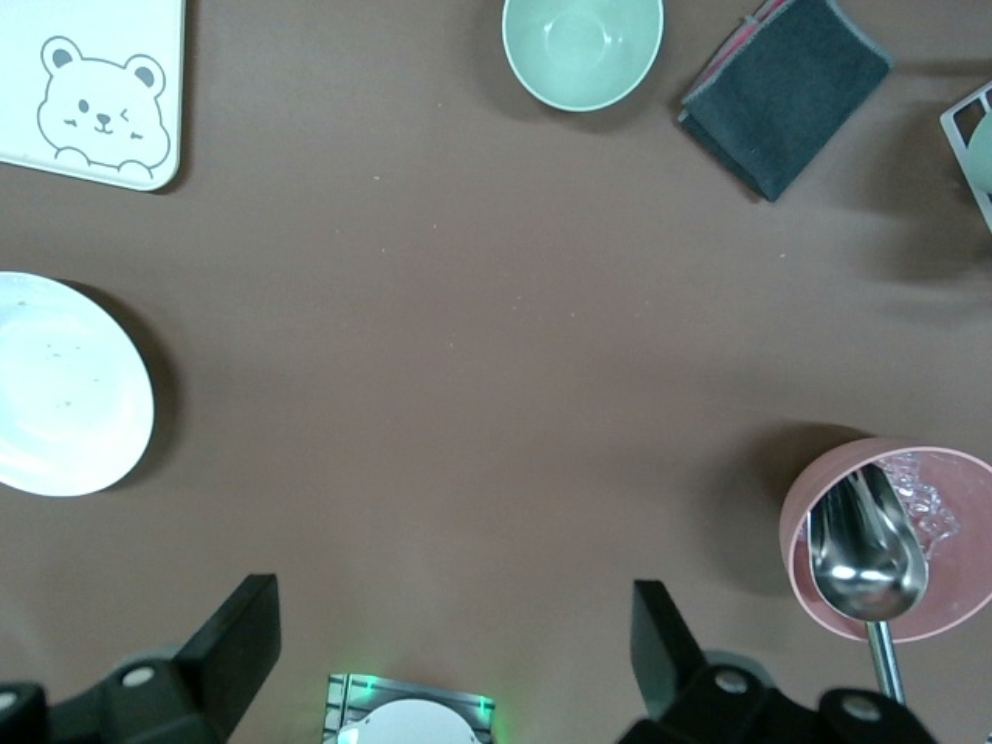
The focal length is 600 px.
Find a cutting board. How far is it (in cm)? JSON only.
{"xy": [90, 81], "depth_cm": 51.4}
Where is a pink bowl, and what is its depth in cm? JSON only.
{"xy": [958, 589], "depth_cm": 56.7}
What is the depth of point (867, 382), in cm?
57.7
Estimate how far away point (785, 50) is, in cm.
48.3
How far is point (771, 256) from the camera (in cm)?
54.6
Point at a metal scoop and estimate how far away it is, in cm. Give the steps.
Pixel: (865, 554)
Edge pixels: (834, 607), (926, 564)
Apparent size = sqrt((926 - 834)**2 + (607 - 564)**2) = 102 px
Real size ~ 8.8 cm
Distance = focal length * real size / apparent size = 600 * 8.8 / 102 = 51.8 cm
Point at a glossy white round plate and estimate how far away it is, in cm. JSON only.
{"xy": [78, 406], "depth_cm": 59.7}
